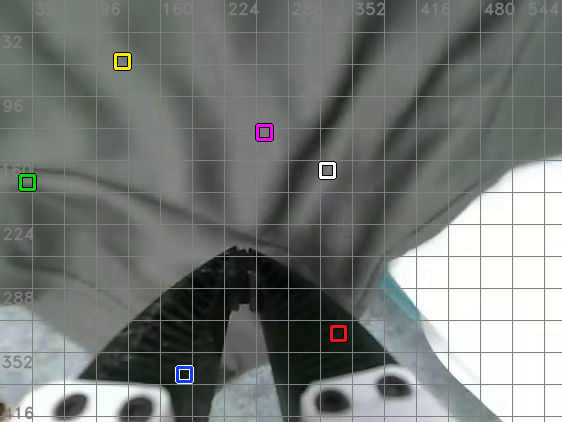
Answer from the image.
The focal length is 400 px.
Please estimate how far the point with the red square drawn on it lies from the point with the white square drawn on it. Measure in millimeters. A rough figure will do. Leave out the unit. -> 56
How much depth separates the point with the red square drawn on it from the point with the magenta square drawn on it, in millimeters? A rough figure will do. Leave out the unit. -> 33
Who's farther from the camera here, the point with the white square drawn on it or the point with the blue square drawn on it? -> point with the white square drawn on it
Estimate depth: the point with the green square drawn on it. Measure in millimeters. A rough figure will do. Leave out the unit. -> 135
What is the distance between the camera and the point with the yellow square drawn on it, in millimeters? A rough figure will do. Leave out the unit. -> 120
